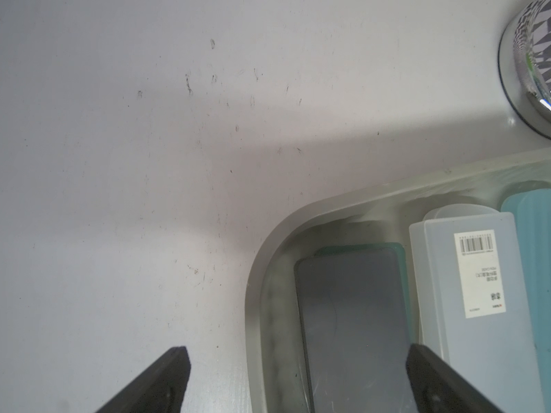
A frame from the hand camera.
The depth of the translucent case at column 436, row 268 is seventeen centimetres.
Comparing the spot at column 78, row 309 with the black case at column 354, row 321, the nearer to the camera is the black case at column 354, row 321.
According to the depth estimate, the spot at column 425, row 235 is seventeen centimetres from the camera.
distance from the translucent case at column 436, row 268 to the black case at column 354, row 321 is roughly eight centimetres
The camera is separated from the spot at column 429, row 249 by seventeen centimetres.
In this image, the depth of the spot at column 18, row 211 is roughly nineteen centimetres.
